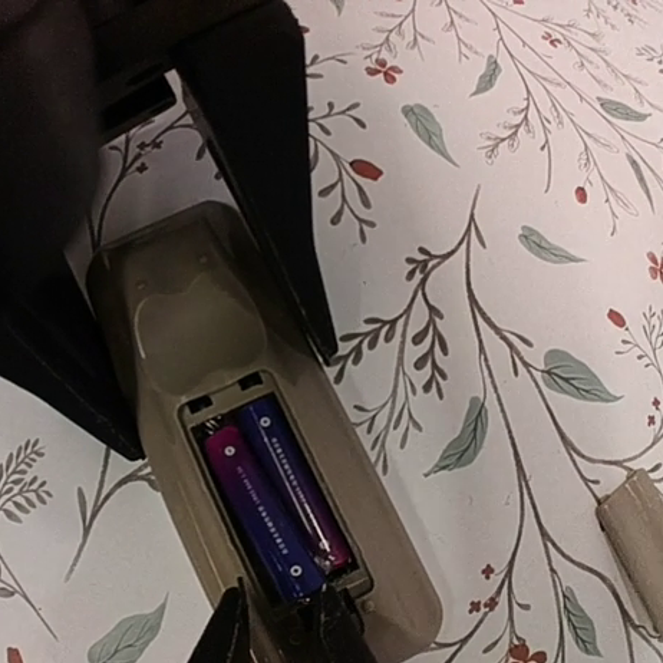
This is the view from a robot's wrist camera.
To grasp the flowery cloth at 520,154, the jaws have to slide right.
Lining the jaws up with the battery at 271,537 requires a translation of zero centimetres to the left and one centimetre up.
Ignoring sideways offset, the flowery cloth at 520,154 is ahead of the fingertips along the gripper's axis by ten centimetres.
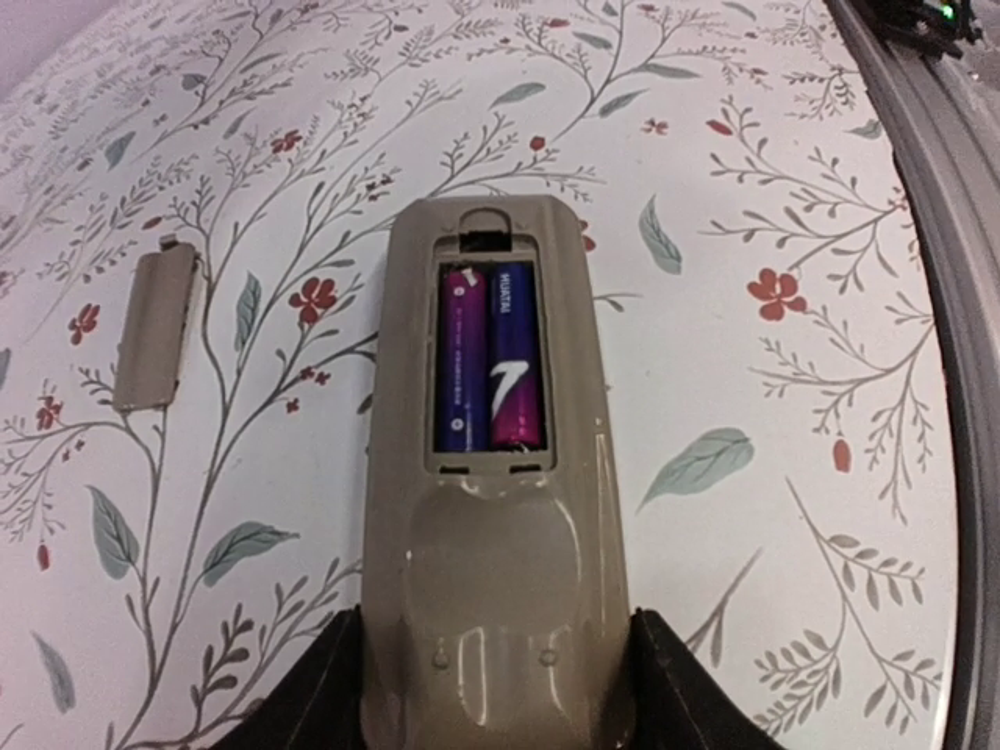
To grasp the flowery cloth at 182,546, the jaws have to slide left.
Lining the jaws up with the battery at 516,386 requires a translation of zero centimetres to the right and four centimetres up.
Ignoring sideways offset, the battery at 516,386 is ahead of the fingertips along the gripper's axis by three centimetres.
